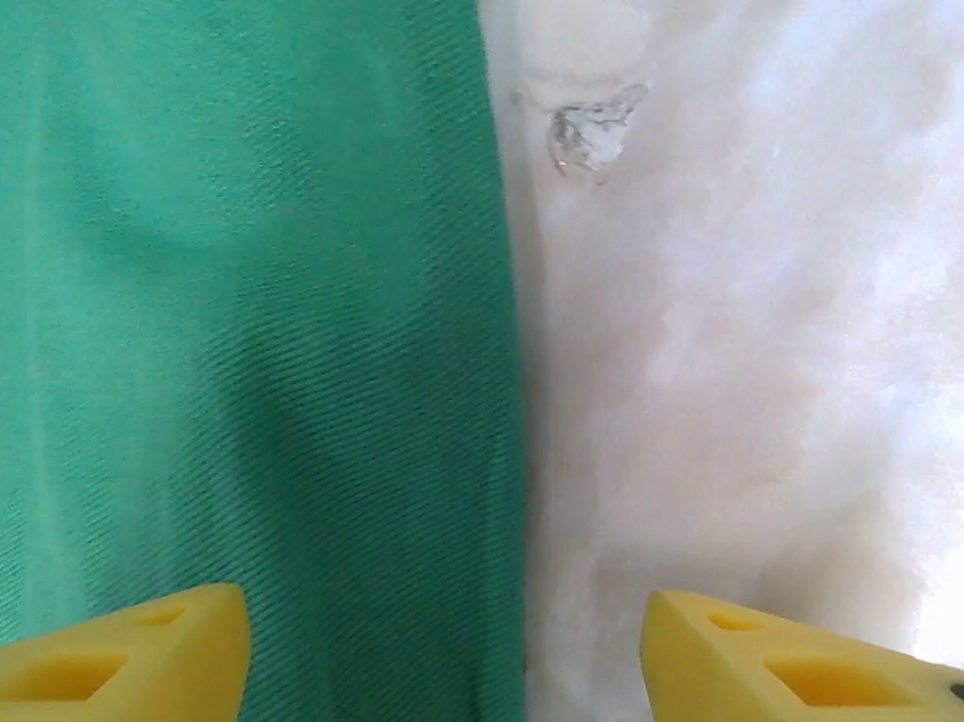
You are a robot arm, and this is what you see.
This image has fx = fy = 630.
- What is the depth gap between the gripper fingertips and the pants at (228, 352), along the approach direction only in centimeters? Leave out the unit.
= 3.5
- Relative to the TCP, is the pants at (228, 352) off to the right?
= No.
- Does the robot need to move its hand up or down, as its camera sees things, to point at the pants at (228, 352)?
= up
